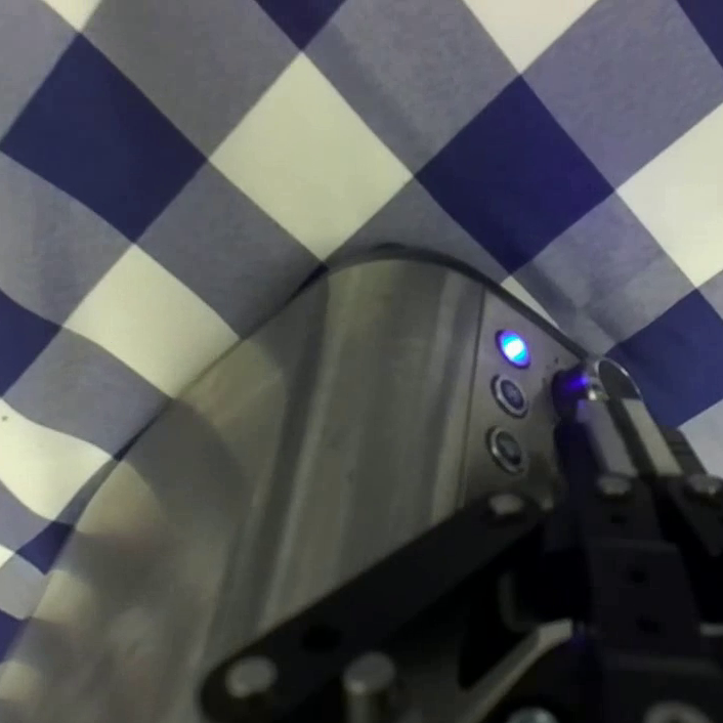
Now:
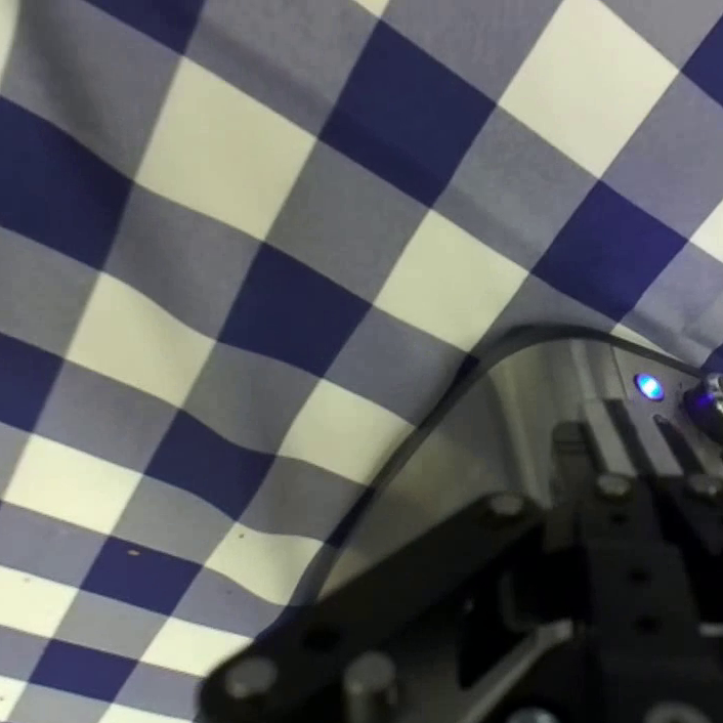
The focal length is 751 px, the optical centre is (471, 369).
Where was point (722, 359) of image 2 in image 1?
[624, 356]
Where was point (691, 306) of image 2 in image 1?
[601, 278]
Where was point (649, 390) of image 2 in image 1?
[512, 352]
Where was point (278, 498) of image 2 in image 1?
[58, 383]
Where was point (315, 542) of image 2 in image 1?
[98, 451]
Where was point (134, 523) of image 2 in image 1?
out of view
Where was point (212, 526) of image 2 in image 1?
out of view
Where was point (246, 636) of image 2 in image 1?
[8, 549]
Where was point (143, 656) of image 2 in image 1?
out of view
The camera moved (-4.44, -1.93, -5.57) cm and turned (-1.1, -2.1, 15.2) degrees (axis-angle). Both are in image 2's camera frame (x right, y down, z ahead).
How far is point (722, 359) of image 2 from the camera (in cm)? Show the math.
Same point in image 1: (624, 356)
Lens distortion: small
Without the rotation = (624, 356) rotated by (1.1, 2.1, -15.2) degrees = (642, 298)
Parallax in x = 642 - 722 = -80 px
Pixels from centre = 642 - 471 = 171 px
Depth = (focal length * move right - pixels from centre * move ahead) / parallax = (751 * (-4.44) - 171 * (-5.57)) / (-80) = (-3334.44 - (-952.47)) / (-80) = -2381.97 / (-80) = 29.8 cm
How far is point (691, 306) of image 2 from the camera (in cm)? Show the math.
Same point in image 1: (601, 278)
Lens distortion: small
Without the rotation = (601, 278) rotated by (1.1, 2.1, -15.2) degrees = (599, 228)
Parallax in x = 599 - 691 = -92 px
Pixels from centre = 599 - 471 = 128 px
Depth = (focal length * move right - pixels from centre * move ahead) / parallax = (751 * (-4.44) - 128 * (-5.57)) / (-92) = (-3334.44 - (-712.96)) / (-92) = -2621.48 / (-92) = 28.5 cm
